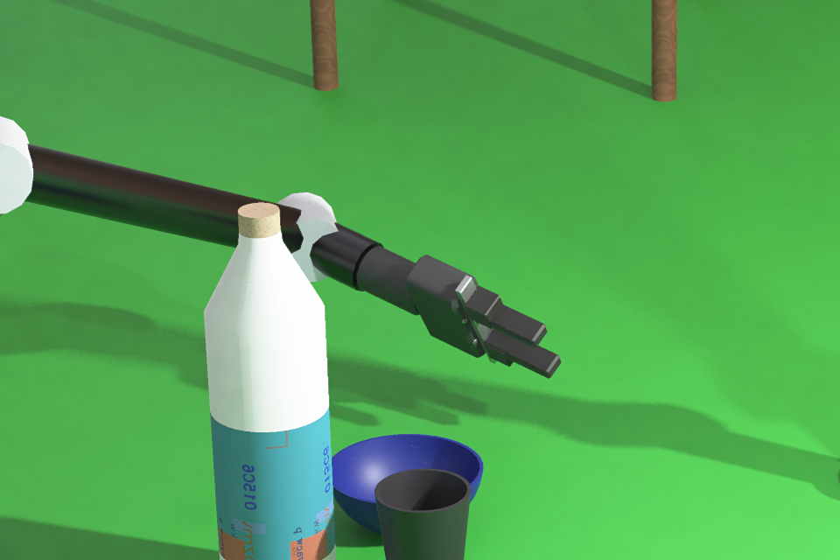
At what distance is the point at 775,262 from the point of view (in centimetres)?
282.3

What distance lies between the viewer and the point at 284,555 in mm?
2198

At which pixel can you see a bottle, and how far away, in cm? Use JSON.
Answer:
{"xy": [269, 402], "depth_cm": 214.9}

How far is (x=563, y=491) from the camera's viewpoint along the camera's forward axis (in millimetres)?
2398

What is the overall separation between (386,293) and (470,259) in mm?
369

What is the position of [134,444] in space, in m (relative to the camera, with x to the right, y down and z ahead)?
(-0.241, 0.138, 2.502)

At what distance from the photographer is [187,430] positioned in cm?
252.4

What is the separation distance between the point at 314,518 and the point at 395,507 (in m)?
0.065

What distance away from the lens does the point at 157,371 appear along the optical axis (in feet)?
8.651

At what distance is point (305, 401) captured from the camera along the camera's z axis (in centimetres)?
216.1

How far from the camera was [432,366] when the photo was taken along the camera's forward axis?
103.52 inches

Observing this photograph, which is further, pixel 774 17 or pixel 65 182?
pixel 774 17

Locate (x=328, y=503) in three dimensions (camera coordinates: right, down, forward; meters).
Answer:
(-0.068, 0.166, 2.212)

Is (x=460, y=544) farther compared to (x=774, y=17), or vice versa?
(x=774, y=17)

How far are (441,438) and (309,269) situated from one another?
9.12 inches

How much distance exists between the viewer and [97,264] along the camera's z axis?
2871 millimetres

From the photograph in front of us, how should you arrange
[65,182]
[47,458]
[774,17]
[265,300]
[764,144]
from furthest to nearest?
[774,17], [764,144], [47,458], [65,182], [265,300]

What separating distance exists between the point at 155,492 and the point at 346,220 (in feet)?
1.977
